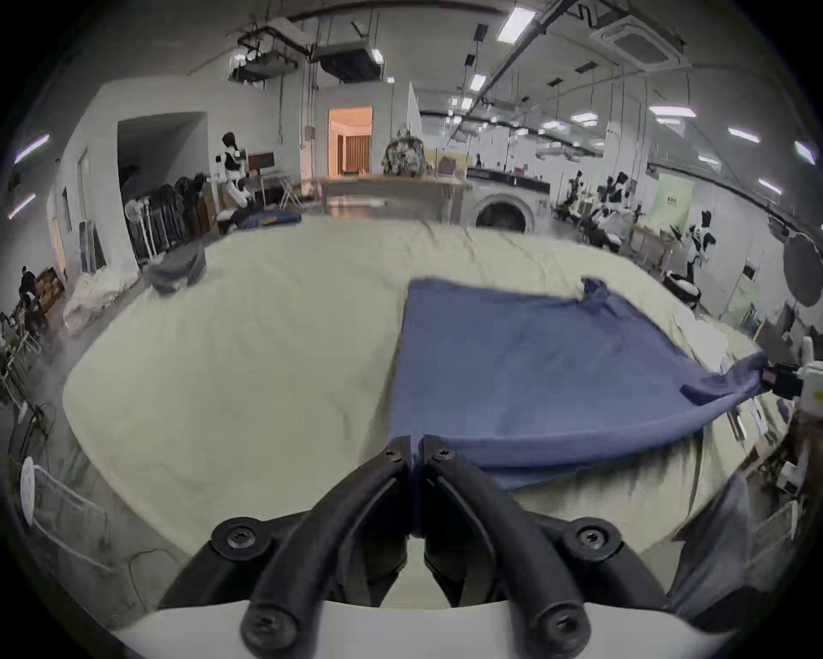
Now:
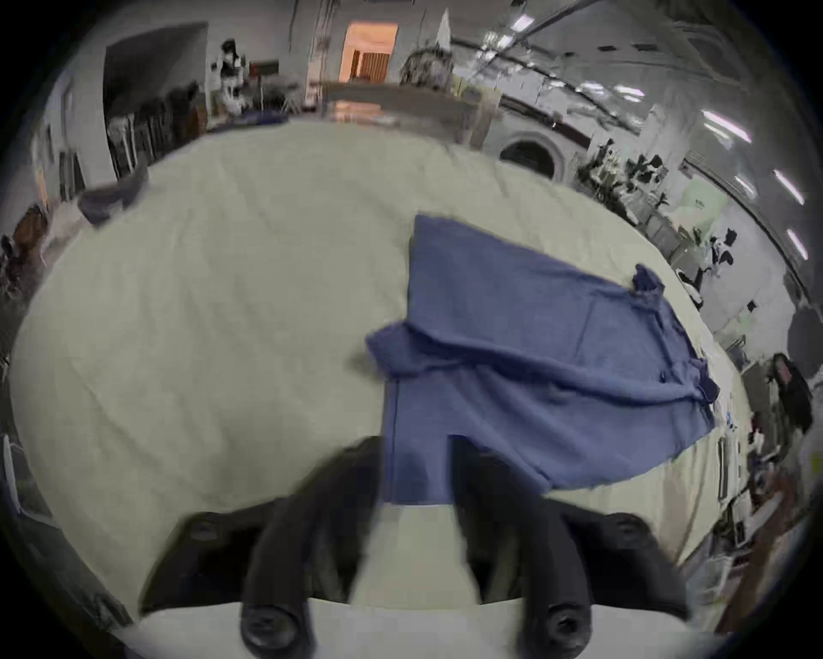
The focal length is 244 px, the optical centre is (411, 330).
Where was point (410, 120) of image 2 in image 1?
[396, 203]
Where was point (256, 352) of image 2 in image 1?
[322, 357]
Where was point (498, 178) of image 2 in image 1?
[466, 243]
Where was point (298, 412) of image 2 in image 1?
[349, 381]
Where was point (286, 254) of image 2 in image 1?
[330, 310]
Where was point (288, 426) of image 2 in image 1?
[343, 388]
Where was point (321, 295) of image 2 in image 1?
[355, 329]
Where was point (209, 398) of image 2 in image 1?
[294, 380]
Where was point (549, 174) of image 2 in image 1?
[521, 225]
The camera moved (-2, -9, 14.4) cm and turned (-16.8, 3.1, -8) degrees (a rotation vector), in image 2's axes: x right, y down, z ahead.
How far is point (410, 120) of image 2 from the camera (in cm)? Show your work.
Match in image 1: (396, 203)
Lens distortion: too large to triangulate
Estimated depth: about 99.7 cm
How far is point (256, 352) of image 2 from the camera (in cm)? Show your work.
Match in image 1: (322, 357)
Lens distortion: too large to triangulate
Estimated depth: about 15.8 cm
